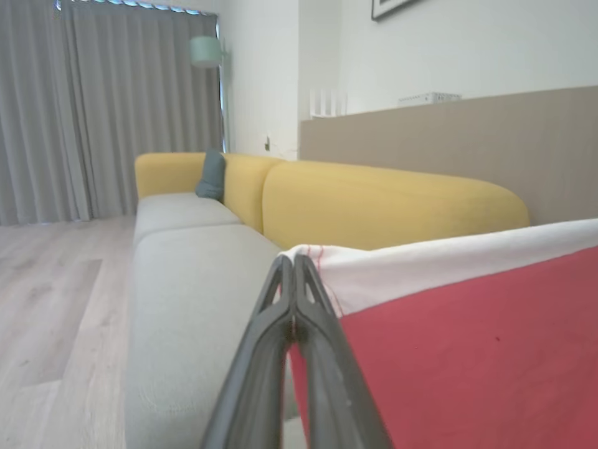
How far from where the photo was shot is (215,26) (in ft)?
11.071

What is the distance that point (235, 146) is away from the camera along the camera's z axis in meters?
3.125

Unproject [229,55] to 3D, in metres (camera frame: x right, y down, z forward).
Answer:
(-0.694, -1.685, 3.069)

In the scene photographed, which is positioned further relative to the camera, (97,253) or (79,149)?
(79,149)

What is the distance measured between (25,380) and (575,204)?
164.5 cm

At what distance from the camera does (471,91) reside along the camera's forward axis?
3.814ft

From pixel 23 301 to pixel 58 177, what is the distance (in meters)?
1.987

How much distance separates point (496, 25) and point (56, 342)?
2.005m

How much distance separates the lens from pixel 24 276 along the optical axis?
1.719 m

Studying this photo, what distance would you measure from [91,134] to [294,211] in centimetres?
286.0

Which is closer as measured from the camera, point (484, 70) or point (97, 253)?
point (484, 70)

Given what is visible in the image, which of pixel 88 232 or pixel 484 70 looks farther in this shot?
pixel 88 232

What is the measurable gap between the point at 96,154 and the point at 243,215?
2224 millimetres

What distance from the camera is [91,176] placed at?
3.090 meters

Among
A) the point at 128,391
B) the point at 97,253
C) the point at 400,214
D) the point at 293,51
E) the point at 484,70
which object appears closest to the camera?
the point at 128,391

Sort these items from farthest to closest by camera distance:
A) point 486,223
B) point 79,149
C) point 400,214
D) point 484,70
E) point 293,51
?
point 79,149 → point 293,51 → point 484,70 → point 400,214 → point 486,223

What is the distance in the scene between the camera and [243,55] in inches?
104.90

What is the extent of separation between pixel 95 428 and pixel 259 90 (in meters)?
2.294

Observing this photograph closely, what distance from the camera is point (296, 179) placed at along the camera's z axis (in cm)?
126.5

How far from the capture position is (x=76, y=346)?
1.120 metres

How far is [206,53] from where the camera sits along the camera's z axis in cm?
282.9

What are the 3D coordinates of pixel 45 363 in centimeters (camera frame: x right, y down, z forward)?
(-91.0, 50.0, 101.5)

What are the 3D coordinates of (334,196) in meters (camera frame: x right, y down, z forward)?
(0.113, -0.089, 0.993)
